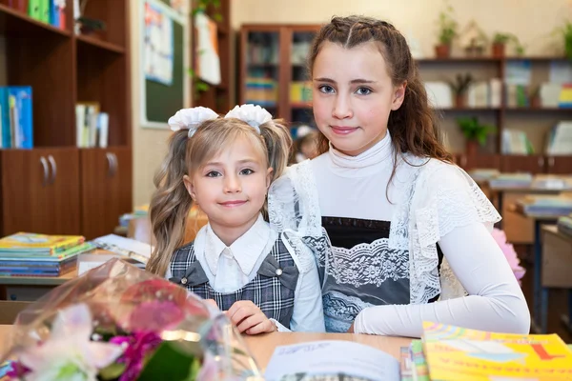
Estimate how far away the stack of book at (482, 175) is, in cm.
563.7
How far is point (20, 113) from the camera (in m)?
2.916
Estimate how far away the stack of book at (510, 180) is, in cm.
523.0
